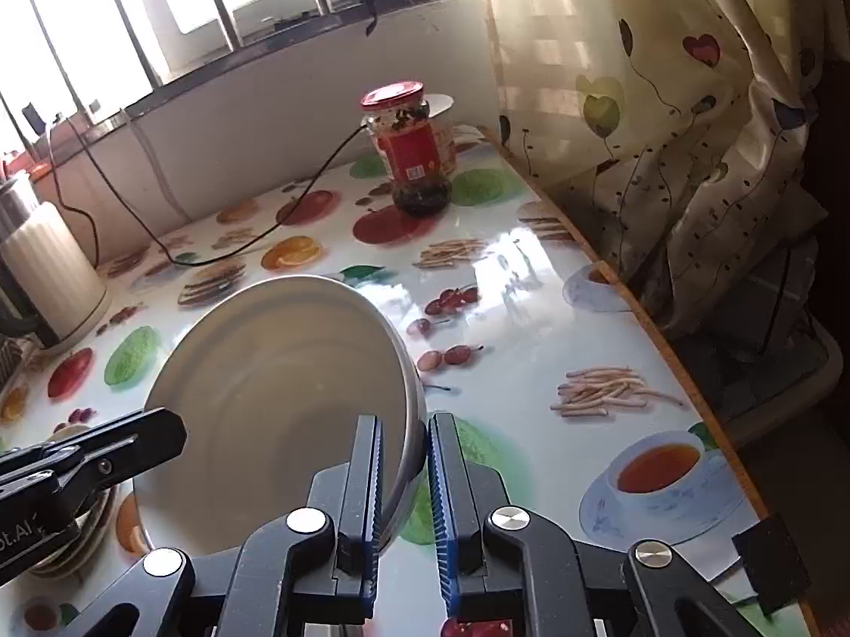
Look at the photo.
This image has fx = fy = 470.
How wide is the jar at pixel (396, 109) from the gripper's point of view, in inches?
2.3in

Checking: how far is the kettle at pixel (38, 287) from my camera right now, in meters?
0.476m

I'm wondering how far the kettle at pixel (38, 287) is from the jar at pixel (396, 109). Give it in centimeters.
49.9cm

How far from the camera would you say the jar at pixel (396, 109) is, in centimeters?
42.3cm

